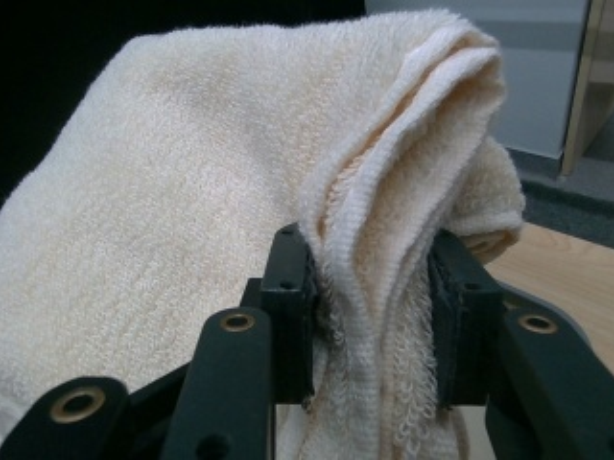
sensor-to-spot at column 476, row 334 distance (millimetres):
73
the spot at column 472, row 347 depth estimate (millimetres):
73
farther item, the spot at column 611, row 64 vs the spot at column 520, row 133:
spot at column 520, row 133
